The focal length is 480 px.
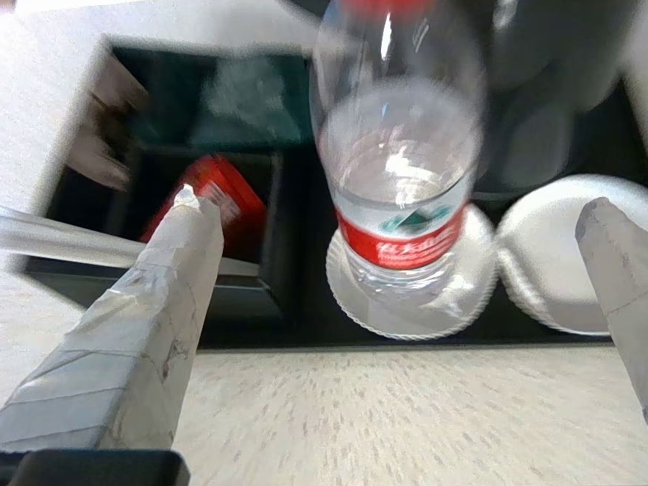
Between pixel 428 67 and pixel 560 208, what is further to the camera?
pixel 560 208

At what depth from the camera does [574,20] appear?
0.194 metres

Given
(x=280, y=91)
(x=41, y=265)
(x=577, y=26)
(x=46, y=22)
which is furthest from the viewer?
(x=46, y=22)

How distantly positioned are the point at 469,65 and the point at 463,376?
0.579 feet

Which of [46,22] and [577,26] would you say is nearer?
[577,26]

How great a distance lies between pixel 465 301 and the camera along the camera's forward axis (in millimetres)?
269

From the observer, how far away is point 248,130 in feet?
0.990

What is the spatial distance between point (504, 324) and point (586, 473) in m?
0.085

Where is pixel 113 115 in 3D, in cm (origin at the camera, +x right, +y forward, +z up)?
(-13.3, 31.1, 8.1)

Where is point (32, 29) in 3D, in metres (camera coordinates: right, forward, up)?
(-0.317, 0.541, 0.233)

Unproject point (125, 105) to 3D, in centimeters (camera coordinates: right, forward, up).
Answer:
(-12.8, 31.9, 8.9)

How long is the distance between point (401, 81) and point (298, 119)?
154 millimetres

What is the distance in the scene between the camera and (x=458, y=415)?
25.5 centimetres

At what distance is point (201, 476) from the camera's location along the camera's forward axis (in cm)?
27.0

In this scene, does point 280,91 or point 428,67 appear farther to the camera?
point 280,91

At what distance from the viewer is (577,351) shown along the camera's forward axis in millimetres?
256

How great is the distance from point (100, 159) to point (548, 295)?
0.276 meters

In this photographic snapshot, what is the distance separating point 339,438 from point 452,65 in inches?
8.04

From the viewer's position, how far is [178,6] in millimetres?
512

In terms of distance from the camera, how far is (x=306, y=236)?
314 mm

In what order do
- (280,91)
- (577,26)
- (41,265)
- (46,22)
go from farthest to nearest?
(46,22) > (280,91) > (41,265) > (577,26)

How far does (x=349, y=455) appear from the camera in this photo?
0.257m

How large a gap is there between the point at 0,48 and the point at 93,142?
0.348 metres
